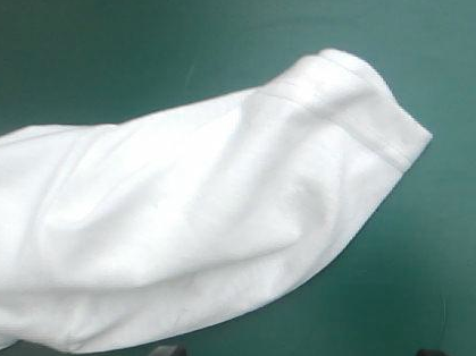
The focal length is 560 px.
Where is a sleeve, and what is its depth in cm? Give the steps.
Pixel: (153, 227)
Endpoints: (153, 114), (198, 328)
Size in the image = sqrt((198 - 153)^2 + (328 - 114)^2) = 219 px
Physical size: about 9.7 cm
Depth = focal length * physical size / size in the image = 560 * 9.7 / 219 = 24.8 cm
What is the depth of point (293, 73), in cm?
22.6
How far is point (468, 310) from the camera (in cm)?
24.9
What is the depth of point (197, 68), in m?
0.266
